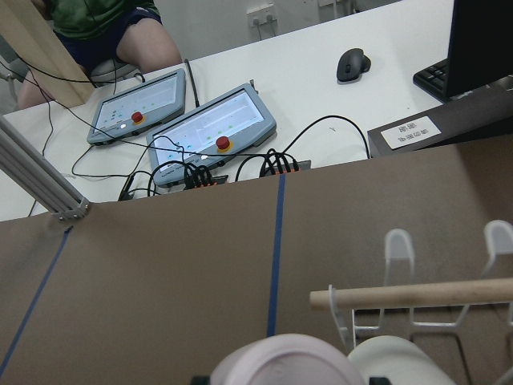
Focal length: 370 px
**Suppose one were moved onto the camera's line of sight to the other, both keeping their distances. Which of the mouse or the dowel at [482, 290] would be blocked?
Options: the dowel | the mouse**
the mouse

**Suppose the image is rotated 180 degrees. Which of the mouse or the dowel would end up nearer the bottom edge?
Options: the mouse | the dowel**
the mouse

**If a torch held at the camera lights two identical objects, which ends up lit more strongly, the dowel or the mouse?
Options: the dowel | the mouse**
the dowel

